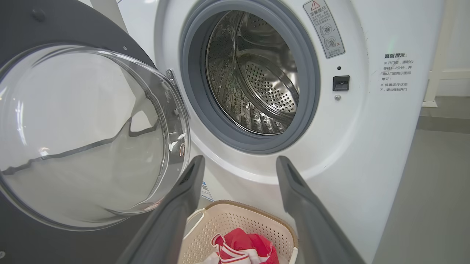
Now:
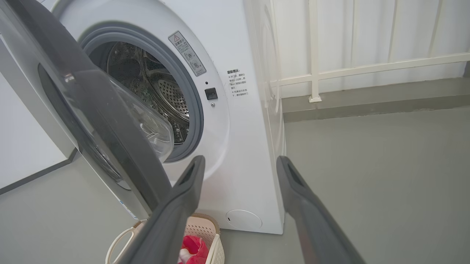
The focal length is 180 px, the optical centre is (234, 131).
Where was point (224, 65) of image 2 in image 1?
[383, 46]
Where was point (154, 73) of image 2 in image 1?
[244, 53]
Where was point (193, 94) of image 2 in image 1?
[313, 81]
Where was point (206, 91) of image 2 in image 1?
[335, 78]
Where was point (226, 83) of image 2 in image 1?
[375, 71]
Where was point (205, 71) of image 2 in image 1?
[342, 52]
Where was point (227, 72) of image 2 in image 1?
[385, 55]
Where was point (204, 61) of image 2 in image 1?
[347, 39]
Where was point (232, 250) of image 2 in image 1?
out of view
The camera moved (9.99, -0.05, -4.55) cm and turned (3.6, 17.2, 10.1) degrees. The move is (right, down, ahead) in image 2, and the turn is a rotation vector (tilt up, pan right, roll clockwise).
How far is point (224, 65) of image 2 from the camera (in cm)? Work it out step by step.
In image 1: (383, 46)
Lens distortion: too large to triangulate
Estimated depth ≈ 28.6 cm
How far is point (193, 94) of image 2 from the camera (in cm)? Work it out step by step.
In image 1: (313, 81)
Lens distortion: small
Without the rotation = (313, 81) rotated by (-3.6, -17.2, -10.1) degrees = (246, 89)
Disparity in x = 246 − 193 = 53 px
Pixels from centre = 246 − 234 = 12 px
Depth = (focal length × move right − pixels from centre × move ahead) / disparity = (180 × 9.99 − 12 × (-4.55)) / 53 = (1798.2 − (-54.6)) / 53 = 1852.8 / 53 = 35.0 cm
